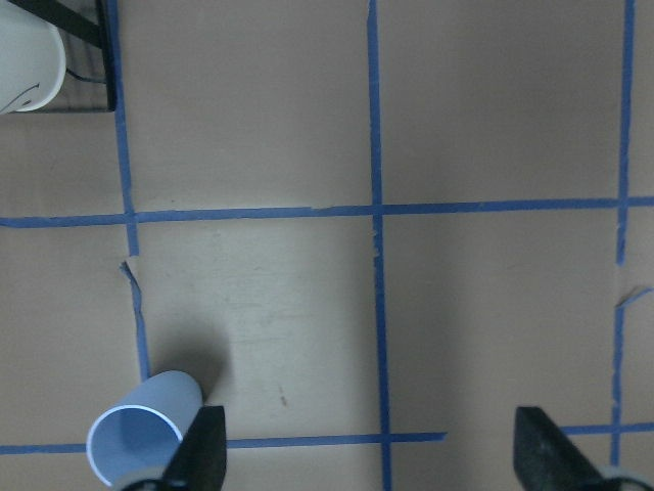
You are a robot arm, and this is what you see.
| straight-line distance pixel (354, 403) to pixel (556, 215) (centimeters) | 27.8 |
| camera range to pixel (584, 65) (centimeters) | 44.9 |
| pixel (223, 46) distance from lens (centimeters) | 44.5 |
| pixel (354, 403) distance from viewpoint (centimeters) | 49.2 |
| viewer distance to pixel (518, 73) (centimeters) | 45.0 |
